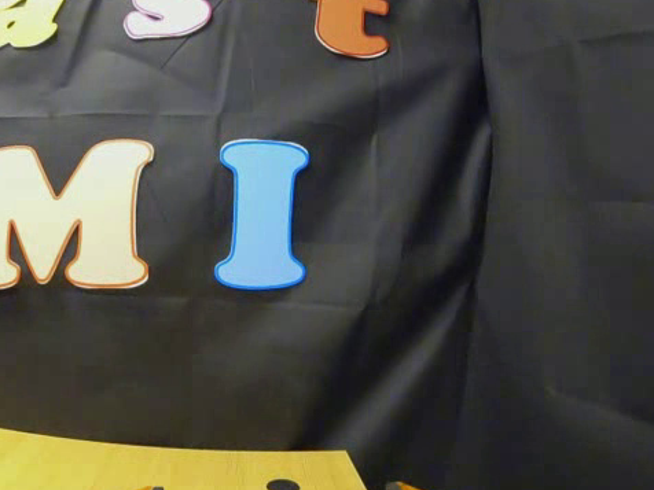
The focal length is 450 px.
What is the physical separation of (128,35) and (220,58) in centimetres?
23.9

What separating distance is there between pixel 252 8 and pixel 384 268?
767mm

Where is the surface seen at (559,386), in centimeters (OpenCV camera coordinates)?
(45.2, 28.2, 71.4)

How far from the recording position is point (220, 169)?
0.850 metres

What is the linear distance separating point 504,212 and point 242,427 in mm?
775

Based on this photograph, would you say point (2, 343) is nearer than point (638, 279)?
No

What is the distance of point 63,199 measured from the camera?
2.479 feet

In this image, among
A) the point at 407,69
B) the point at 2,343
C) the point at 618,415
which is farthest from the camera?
the point at 407,69

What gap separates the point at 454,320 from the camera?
0.965m

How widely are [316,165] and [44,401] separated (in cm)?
79.0

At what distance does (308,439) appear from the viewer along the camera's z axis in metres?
0.870

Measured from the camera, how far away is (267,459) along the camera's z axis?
2.425ft

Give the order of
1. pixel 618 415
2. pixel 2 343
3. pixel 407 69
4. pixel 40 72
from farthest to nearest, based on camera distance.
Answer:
pixel 407 69
pixel 40 72
pixel 2 343
pixel 618 415

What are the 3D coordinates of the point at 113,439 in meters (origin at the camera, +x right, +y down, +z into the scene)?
(-0.432, 0.439, 0.732)

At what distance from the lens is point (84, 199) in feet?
2.520

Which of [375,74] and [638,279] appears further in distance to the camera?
[375,74]

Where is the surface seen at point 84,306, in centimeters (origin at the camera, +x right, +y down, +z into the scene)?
(-46.4, 12.2, 74.5)

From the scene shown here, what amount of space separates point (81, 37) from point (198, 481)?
109.8 centimetres

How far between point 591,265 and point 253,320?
0.662 meters

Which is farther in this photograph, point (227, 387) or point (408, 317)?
point (408, 317)

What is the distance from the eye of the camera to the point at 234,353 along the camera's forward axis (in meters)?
0.831

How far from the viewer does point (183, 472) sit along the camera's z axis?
2.089 feet

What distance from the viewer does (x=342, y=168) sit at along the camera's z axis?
3.020ft
